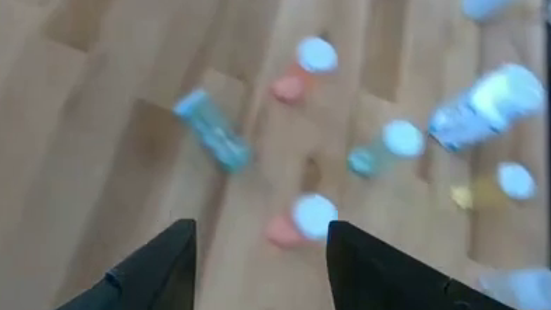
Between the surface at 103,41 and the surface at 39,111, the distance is three inches.
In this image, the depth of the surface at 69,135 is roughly twelve inches.
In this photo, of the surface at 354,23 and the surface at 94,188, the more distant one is the surface at 354,23.
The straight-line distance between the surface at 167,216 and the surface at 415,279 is ten inches.
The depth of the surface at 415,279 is three inches.
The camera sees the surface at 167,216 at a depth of twelve inches.
